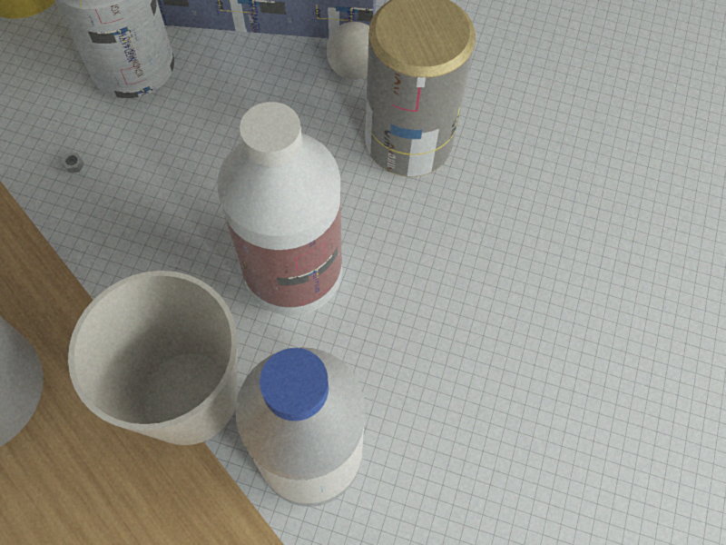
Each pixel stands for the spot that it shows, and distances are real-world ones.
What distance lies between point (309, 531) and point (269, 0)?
0.387 metres

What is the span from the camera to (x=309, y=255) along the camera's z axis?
17.56 inches

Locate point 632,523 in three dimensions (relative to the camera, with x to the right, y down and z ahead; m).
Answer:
(0.165, 0.153, 0.470)

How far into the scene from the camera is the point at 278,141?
0.378 meters

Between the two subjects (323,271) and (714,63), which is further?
(714,63)

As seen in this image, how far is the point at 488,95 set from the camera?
1.972ft

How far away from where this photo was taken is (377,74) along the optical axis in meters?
0.481

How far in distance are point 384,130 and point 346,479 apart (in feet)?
0.763

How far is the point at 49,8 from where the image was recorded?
63.0 centimetres

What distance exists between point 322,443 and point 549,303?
23.2 centimetres

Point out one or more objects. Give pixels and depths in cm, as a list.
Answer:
- bottle [283,212]: 40.7 cm
- can [416,83]: 46.7 cm

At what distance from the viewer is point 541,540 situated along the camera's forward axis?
46.5 centimetres

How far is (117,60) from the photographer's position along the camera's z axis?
54.8 cm

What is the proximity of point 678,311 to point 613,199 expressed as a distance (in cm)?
9.4

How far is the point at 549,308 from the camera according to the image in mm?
528

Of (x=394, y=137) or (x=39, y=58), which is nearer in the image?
(x=394, y=137)

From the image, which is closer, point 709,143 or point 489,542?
point 489,542

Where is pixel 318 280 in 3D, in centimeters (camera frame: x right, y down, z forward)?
(-2.8, 0.5, 48.4)
